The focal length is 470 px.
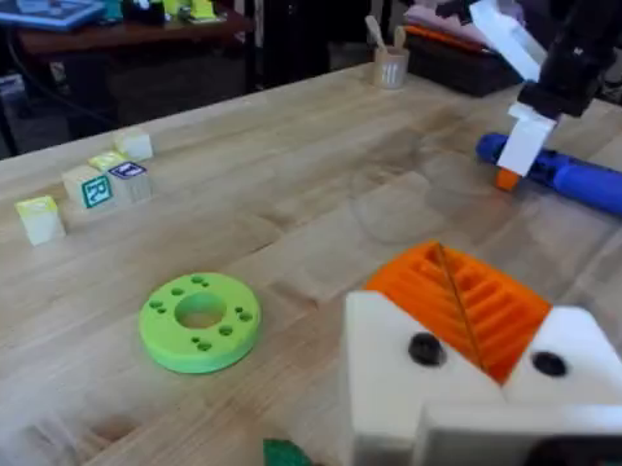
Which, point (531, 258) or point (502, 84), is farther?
point (502, 84)

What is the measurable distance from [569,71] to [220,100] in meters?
2.695

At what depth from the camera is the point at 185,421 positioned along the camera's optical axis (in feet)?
1.024

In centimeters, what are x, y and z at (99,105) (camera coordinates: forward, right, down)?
(149.7, -66.2, -39.9)

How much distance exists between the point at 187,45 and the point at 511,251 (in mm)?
3591

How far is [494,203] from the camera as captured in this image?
1.808ft

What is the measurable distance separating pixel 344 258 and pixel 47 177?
35.1 cm

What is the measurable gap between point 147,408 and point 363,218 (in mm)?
289

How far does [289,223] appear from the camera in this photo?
496mm

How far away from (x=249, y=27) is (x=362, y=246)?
1.313 m

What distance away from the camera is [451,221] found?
516mm

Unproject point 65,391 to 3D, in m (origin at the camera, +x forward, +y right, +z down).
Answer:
(0.325, -0.168, 0.109)

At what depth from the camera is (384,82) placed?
2.706 ft

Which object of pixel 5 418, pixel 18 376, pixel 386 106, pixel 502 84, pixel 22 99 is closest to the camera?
pixel 5 418

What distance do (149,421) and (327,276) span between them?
7.55 inches

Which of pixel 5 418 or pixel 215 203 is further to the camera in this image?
pixel 215 203

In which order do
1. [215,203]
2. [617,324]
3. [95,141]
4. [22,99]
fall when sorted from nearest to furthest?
[617,324], [215,203], [95,141], [22,99]

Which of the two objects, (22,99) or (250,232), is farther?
(22,99)

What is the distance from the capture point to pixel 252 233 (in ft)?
1.567

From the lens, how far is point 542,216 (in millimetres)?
537

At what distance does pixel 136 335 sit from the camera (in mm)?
368

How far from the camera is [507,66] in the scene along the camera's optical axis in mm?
849

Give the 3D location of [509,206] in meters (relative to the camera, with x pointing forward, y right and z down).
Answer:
(0.551, 0.235, -0.031)
